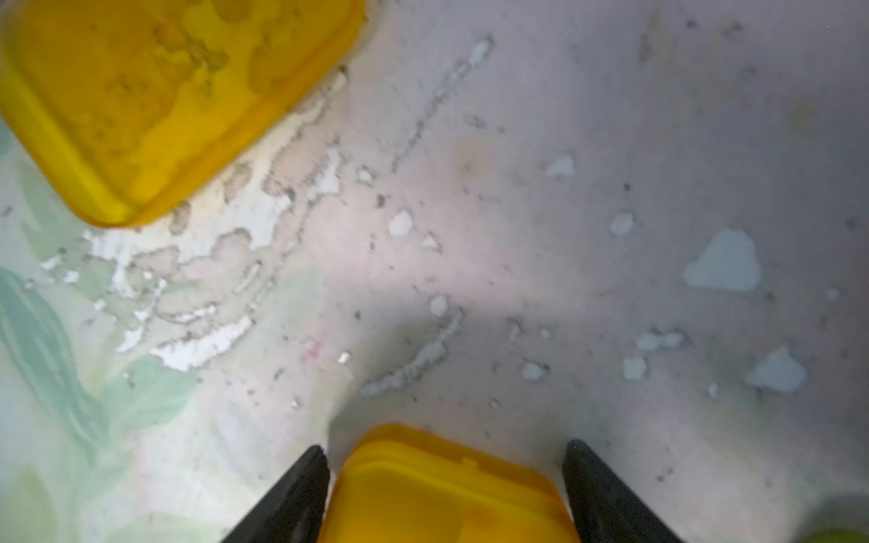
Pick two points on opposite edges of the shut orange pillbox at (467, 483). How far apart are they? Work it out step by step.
True span ≈ 6.5 cm
Edge pixels: (335, 483), (552, 483)
Span in the image = 552 - 335 = 217 px
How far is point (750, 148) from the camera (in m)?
0.08
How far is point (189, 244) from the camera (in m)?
0.10
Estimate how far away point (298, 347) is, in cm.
9.7
